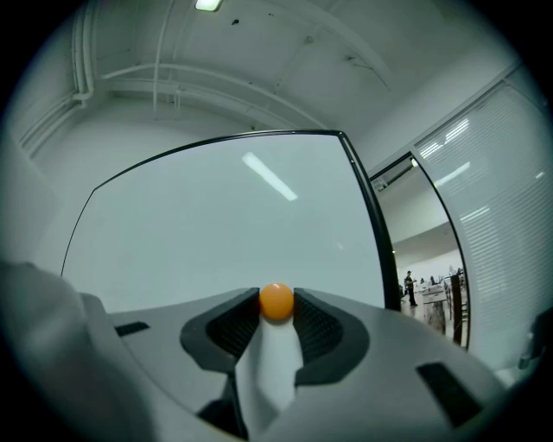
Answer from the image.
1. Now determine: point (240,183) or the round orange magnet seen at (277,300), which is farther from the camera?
Point (240,183)
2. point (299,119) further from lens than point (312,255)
Yes
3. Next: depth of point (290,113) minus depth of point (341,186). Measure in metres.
Around 1.392 m
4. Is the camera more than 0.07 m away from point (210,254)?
Yes
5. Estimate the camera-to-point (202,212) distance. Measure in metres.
Around 0.157 m
